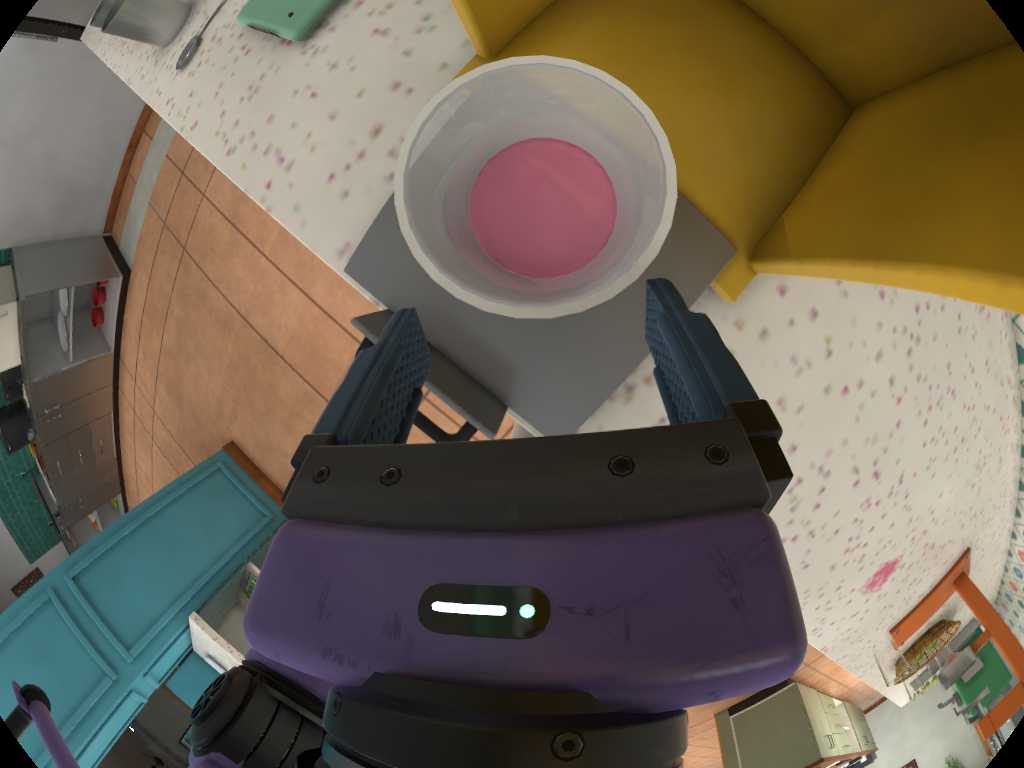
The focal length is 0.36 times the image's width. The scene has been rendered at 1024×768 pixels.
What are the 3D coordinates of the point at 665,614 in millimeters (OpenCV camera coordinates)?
(20, 30, 39)

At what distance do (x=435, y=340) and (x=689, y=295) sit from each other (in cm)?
18.5

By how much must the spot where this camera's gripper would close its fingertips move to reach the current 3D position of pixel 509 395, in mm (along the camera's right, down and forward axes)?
(-10, 35, 118)

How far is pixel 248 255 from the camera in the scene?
120.3cm

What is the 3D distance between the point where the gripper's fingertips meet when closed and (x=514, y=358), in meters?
0.110

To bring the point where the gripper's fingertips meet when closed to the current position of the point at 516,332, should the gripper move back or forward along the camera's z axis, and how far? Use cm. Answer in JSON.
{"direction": "forward", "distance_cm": 10.4}

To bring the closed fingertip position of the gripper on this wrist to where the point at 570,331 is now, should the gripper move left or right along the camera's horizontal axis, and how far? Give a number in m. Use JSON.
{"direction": "right", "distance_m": 0.032}

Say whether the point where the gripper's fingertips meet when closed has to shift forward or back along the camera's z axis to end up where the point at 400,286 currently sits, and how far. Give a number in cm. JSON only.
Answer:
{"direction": "forward", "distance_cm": 10.5}

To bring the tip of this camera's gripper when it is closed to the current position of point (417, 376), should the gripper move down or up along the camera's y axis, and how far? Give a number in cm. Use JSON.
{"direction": "down", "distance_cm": 2.4}

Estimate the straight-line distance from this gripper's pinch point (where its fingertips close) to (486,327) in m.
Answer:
0.110

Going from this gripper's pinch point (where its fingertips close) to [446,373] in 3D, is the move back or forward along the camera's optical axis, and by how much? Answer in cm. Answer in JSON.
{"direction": "forward", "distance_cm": 9.7}

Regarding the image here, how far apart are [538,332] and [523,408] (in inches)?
2.27

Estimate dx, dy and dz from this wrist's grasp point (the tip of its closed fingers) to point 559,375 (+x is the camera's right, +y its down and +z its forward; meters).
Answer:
(0.025, 0.021, 0.108)

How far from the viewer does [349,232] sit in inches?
11.19

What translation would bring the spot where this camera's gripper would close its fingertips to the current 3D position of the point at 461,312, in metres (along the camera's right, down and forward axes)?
(-0.044, -0.024, 0.105)

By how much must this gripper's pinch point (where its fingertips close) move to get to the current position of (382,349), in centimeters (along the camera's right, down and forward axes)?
(-5.5, 1.4, -2.5)

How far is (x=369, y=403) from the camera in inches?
4.14

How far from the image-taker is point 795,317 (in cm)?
24.9

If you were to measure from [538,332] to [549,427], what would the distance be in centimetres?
7.2

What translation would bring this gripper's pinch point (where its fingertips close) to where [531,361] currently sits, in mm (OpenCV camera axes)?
(6, 11, 108)
